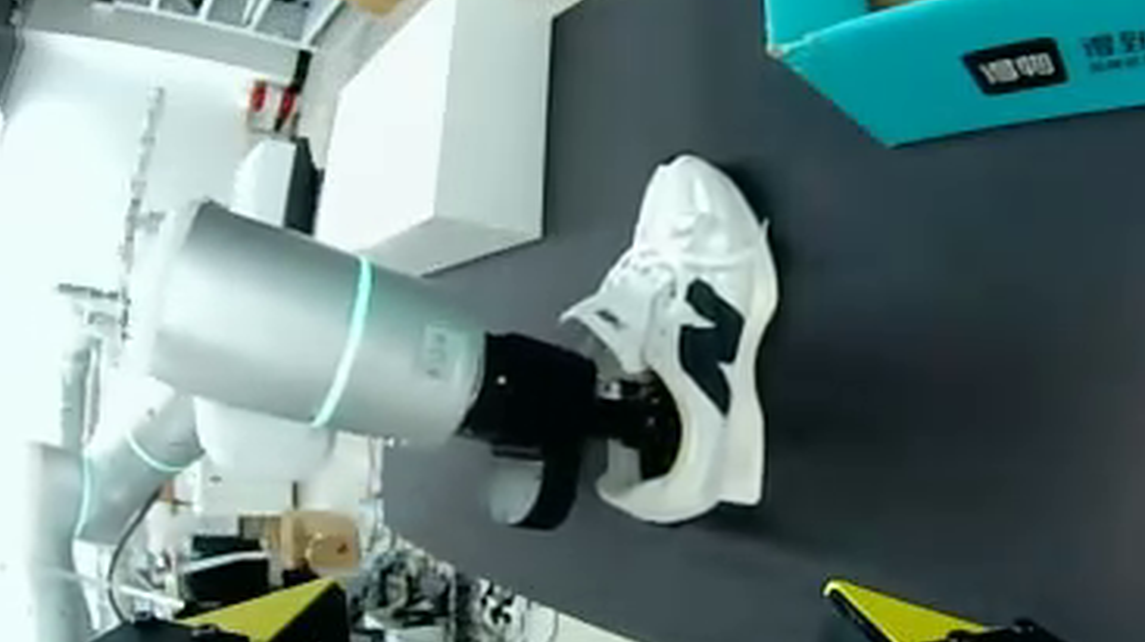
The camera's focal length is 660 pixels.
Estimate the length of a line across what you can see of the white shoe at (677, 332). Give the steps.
Real span ≈ 25.8 cm
Edge pixels: (649, 186), (712, 507)
Apparent span = √((712 - 649)² + (507 - 186)²) = 327 px
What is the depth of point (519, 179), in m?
0.713
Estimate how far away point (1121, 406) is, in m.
0.297
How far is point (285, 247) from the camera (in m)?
0.307
